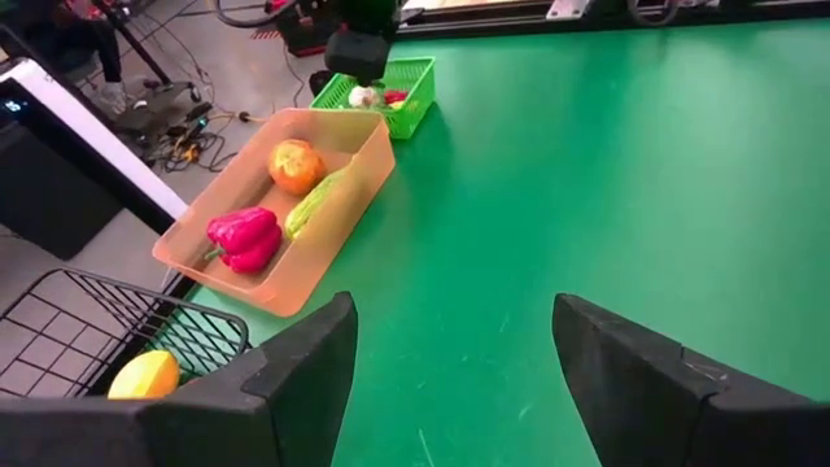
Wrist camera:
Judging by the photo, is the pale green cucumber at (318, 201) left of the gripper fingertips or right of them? Left.
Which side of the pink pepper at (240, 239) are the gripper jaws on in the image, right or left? Right.
